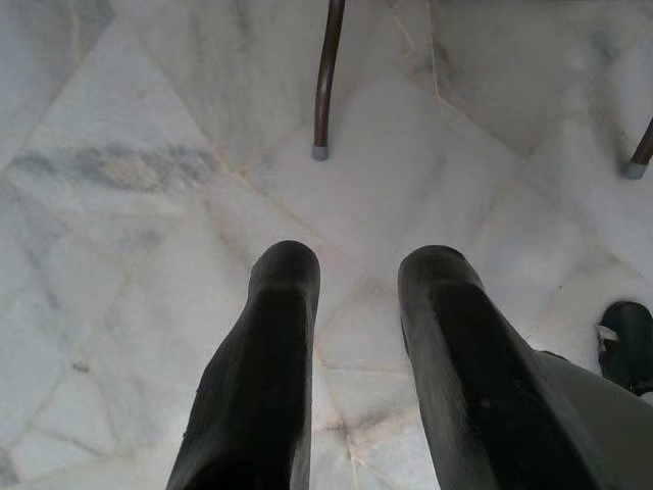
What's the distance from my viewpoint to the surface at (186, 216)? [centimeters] About 68.7 cm.
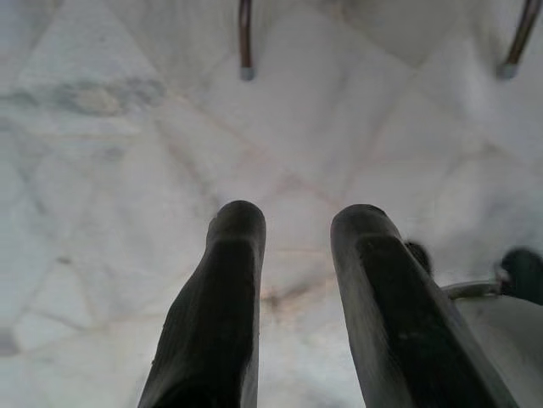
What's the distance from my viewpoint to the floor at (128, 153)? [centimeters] About 70.9 cm.
